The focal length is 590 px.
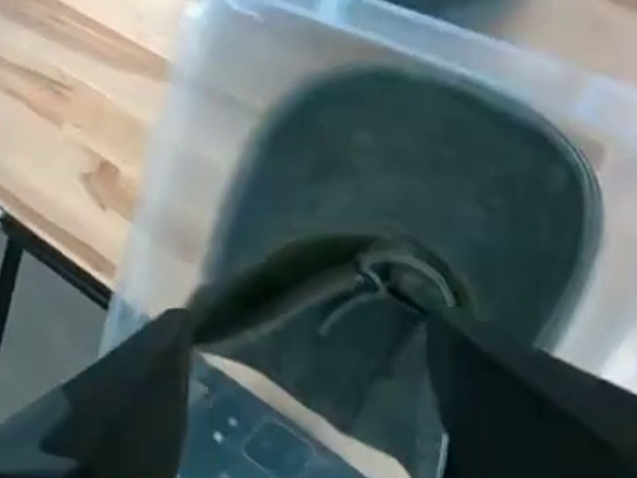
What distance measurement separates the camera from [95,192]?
449mm

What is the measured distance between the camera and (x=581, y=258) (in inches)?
9.01

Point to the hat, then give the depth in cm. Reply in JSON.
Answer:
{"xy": [413, 170], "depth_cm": 27.5}

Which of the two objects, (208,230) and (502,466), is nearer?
(502,466)

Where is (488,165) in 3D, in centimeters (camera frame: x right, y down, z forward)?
(7.1, -3.1, 25.8)

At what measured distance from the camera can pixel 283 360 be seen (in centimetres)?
31.1

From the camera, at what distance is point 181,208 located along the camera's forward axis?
259 millimetres

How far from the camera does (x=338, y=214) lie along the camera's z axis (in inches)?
11.50

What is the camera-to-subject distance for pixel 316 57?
9.24 inches

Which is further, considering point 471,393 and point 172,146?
point 172,146

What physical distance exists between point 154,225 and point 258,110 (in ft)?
0.220

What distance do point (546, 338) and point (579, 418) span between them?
177 millimetres

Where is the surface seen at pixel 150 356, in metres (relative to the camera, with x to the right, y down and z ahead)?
(-0.024, 0.016, 0.081)

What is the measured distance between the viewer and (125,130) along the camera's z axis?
16.67 inches

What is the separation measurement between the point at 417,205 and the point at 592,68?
116 mm

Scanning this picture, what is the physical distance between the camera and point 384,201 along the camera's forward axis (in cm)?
28.5

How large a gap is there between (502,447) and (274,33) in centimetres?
17.5

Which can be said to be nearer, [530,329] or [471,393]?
[471,393]
